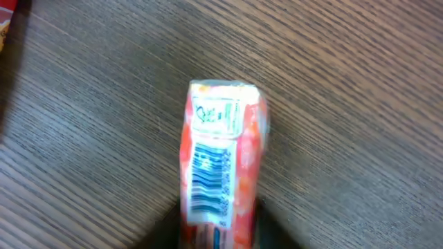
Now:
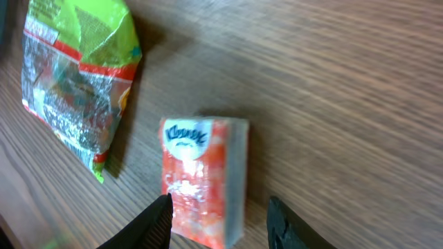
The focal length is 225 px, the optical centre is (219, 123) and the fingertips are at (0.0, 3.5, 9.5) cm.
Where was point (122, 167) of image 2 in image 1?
[2, 138]
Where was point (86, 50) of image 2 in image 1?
out of view
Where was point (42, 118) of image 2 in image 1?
out of view
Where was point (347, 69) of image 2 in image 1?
[298, 36]
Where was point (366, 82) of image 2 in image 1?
[315, 53]
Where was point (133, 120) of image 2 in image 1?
[17, 70]
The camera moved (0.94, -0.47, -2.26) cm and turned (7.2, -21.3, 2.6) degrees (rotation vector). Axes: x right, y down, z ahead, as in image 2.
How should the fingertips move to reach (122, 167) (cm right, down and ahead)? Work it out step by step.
Match in image 1: (2, 138)
Lens distortion: small
Corrected for the turn = (2, 138) rotated by (-7.2, 21.3, -2.6) degrees = (124, 167)
Shift in x = 124 - 122 = 2 px, too small to triangulate
Depth by eye ≈ 19.9 cm
Right of the camera = (x - centre x) * depth / focal length = (122 - 219) * 19.9 / 225 = -8.6 cm
Down from the camera = (y - centre y) * depth / focal length = (167 - 123) * 19.9 / 225 = 3.9 cm
From the fingertips = (right, down, depth) - fingertips = (-8.6, 3.9, 19.9) - (0.0, 3.5, 9.5) = (-8.6, 0.4, 10.4) cm
Between the fingers? no
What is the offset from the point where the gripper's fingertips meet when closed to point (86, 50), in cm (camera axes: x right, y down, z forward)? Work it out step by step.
Match in image 1: out of view, so can't triangulate
Depth by eye ≈ 18.0 cm
Right of the camera ≈ -10.8 cm
Down from the camera ≈ -6.0 cm
From the fingertips = (right, down, depth) - fingertips = (-10.8, -6.0, 18.0) - (0.0, 3.5, 9.5) = (-10.8, -9.5, 8.5) cm
Between the fingers? no
